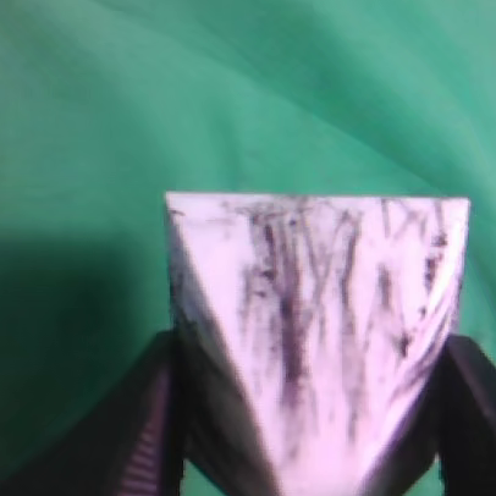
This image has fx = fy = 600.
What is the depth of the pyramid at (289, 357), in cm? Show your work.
True span ~ 4.4 cm
Opposite edges: (184, 355), (438, 360)
Span in pixels = sqrt((438 - 184)**2 + (360 - 355)**2) = 254 px
Depth = focal length * true span / span in pixels = 600 * 4.4 / 254 = 10.4 cm
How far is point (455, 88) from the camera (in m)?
0.254
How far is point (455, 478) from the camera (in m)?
0.100
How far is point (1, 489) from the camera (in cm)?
6.8
